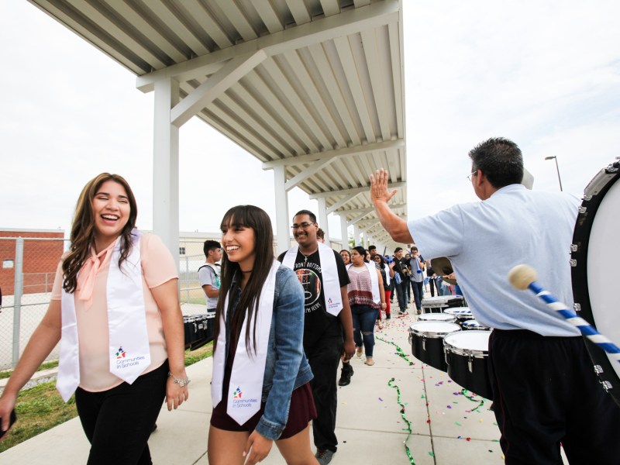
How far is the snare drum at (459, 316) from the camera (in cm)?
416.0
